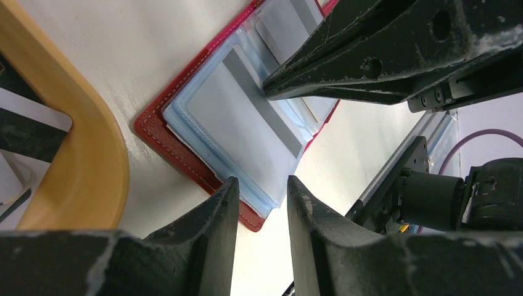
On which side, left or right, of the fingers is the tan tray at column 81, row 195? Answer in a sentence.
=> To line up with the tan tray, the gripper must shift left.
